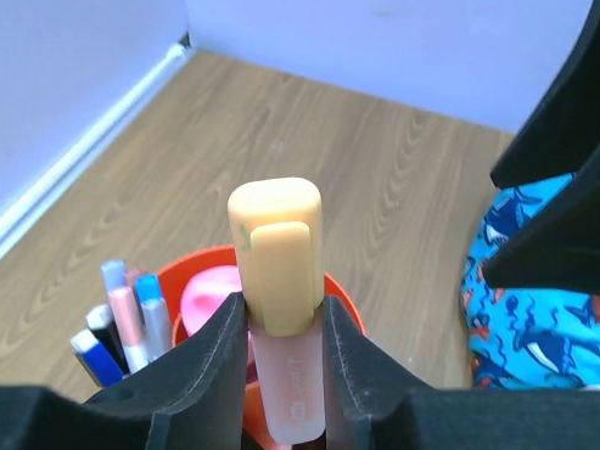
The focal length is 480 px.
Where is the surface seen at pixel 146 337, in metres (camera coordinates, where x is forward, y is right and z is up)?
(0.251, -0.081, -0.060)

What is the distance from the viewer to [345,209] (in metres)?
0.456

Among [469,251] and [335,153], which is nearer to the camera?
[469,251]

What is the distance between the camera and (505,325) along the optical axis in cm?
34.3

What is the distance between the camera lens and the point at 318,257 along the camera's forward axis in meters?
0.135

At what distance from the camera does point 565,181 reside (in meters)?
0.412

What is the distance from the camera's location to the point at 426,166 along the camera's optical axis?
497mm

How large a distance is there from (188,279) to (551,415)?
11.63 inches

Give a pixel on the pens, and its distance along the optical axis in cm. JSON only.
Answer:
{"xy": [128, 326], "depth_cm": 24.6}

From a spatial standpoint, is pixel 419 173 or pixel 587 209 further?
pixel 419 173

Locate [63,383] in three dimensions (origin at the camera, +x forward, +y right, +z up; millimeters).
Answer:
(346, -174, -117)

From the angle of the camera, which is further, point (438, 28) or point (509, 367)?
point (438, 28)

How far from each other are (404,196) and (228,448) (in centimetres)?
39.5

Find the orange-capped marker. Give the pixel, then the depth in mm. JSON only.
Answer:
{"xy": [276, 247], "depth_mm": 127}

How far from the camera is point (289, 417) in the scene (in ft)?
0.563

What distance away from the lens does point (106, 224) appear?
44.0 centimetres

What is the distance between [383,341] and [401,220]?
0.127m

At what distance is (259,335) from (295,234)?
0.037m

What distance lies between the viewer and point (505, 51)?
0.519 meters
